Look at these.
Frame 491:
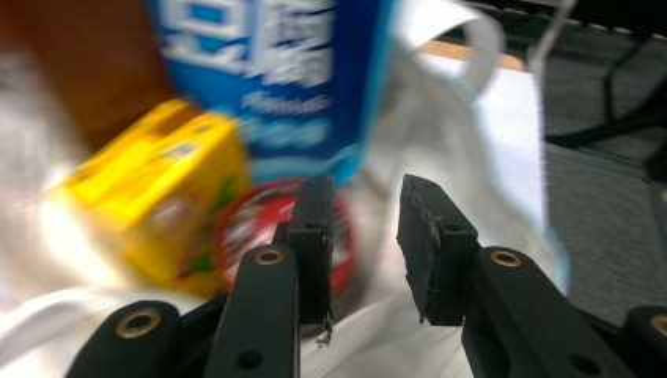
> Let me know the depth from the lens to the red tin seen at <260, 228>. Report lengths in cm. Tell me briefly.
Its depth is about 15.5 cm.
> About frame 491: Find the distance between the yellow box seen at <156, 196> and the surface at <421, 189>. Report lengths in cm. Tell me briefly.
It's about 9.7 cm.
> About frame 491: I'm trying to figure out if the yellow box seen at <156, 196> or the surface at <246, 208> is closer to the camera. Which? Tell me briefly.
I'd say the yellow box seen at <156, 196>.
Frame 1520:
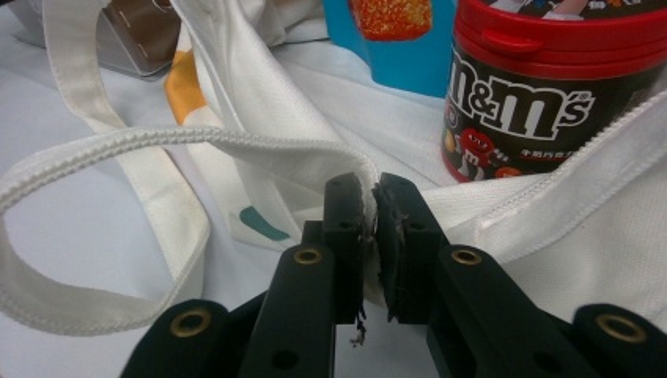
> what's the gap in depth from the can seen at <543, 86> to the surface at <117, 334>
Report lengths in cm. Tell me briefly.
The surface at <117, 334> is 2.9 cm farther back.
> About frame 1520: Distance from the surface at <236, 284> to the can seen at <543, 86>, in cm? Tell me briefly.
approx 12.3 cm
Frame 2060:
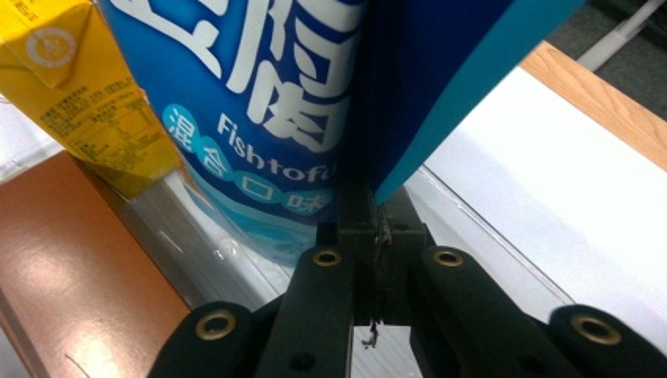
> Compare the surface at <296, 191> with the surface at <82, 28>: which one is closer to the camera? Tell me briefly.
The surface at <296, 191> is nearer the lens.
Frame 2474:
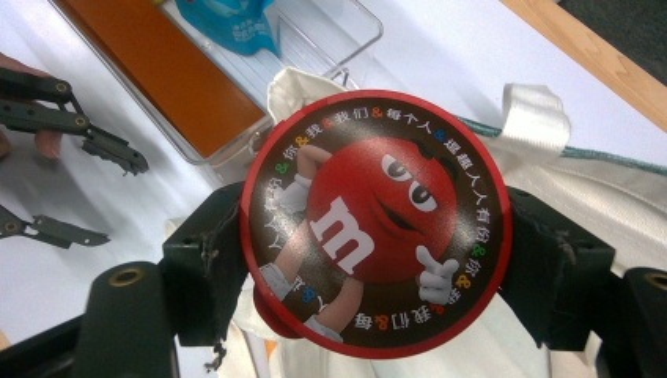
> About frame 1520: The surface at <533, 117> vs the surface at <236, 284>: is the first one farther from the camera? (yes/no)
No
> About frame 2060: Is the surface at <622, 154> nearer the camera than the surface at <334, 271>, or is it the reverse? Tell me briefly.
Pretty sure it's the surface at <334, 271>.
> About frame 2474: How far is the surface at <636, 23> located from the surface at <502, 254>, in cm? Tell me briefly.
Straight line: 168.5 cm.
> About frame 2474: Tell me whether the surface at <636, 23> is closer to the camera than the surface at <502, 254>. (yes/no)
No
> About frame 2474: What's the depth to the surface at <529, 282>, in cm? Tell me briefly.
7.6 cm, roughly.
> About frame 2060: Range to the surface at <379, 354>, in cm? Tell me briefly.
I'd estimate 17.9 cm.
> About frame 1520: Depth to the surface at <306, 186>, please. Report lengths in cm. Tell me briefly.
Around 11.5 cm.
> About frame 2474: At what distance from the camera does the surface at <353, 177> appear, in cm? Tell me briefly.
That's 8.4 cm.
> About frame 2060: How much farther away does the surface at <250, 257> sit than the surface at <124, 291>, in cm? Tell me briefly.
Around 6.9 cm deeper.
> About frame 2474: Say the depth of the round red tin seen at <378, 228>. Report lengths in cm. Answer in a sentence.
The round red tin seen at <378, 228> sits about 8.2 cm away.
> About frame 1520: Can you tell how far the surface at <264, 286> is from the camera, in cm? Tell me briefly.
Roughly 12.8 cm.
